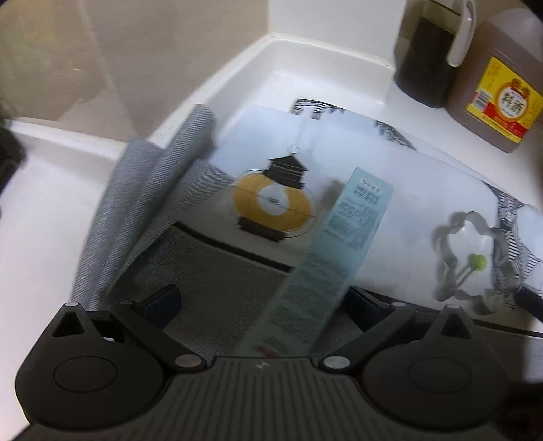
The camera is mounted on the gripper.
Question: depth of the spot at x=64, y=271 relative to the spot at x=314, y=260, how much more
I need it in m. A rough figure will do.
Answer: Roughly 0.04 m.

Question: I'm trying to figure out if the spot at x=291, y=123 or the spot at x=387, y=318 is closer to the camera. Which?
Answer: The spot at x=387, y=318.

Question: Which of the spot at x=144, y=199 and the spot at x=259, y=138 is at the front, depth-wise?
Answer: The spot at x=144, y=199.

Question: Work out how far the spot at x=405, y=283 is from the camera's viewpoint. I need it in m. A rough figure will do.
Answer: Roughly 0.15 m.

